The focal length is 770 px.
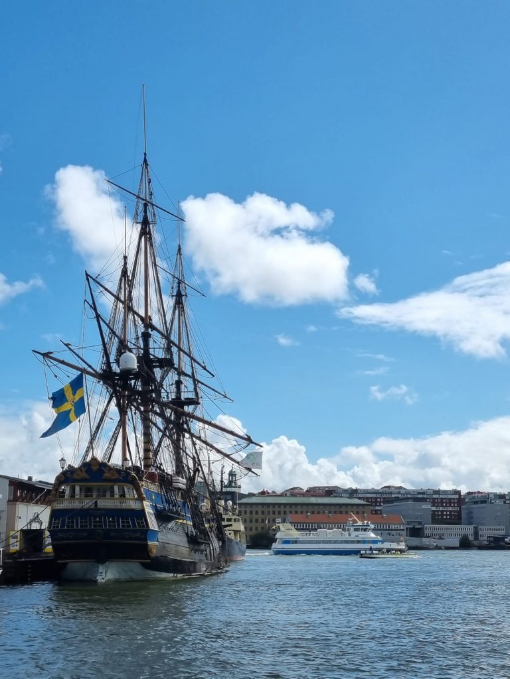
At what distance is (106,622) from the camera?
37.6m

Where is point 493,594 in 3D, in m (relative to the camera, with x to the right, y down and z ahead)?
(18.99, 20.36, 61.75)

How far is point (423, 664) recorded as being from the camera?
30000mm

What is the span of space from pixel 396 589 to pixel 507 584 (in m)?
15.4

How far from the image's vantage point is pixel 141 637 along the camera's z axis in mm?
34000

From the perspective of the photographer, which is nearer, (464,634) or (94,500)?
(464,634)

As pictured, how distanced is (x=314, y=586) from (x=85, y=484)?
2313 centimetres

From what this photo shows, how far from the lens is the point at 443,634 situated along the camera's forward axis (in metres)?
37.9

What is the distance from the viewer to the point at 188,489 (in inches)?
2955

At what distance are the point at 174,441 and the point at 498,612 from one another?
3759cm

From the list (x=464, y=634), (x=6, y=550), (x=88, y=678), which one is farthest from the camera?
(x=6, y=550)

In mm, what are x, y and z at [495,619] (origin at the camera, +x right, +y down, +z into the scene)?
(13825, 16113, 44469)

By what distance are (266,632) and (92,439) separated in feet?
134

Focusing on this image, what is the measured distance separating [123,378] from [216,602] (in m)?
27.8

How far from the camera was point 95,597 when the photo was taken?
47.6m

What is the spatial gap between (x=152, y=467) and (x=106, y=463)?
61.8 ft

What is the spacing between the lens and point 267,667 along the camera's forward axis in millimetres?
28922

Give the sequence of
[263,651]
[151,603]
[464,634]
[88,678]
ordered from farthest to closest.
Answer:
[151,603]
[464,634]
[263,651]
[88,678]

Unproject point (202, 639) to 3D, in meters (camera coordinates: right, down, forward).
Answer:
(-2.37, 13.51, 34.81)

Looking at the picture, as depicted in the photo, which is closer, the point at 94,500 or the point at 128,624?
the point at 128,624

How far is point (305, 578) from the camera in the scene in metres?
78.4

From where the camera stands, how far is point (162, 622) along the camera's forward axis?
3856 centimetres

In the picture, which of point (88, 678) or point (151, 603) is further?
point (151, 603)
